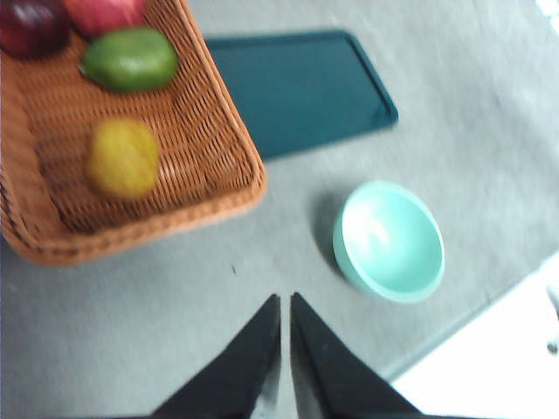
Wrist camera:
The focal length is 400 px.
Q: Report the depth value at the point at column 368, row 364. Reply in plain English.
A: Somewhere near 39.1 centimeters.
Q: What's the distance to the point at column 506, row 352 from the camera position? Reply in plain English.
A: The point at column 506, row 352 sits about 46.6 centimeters away.
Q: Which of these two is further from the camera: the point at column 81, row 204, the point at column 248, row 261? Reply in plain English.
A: I'd go with the point at column 248, row 261.
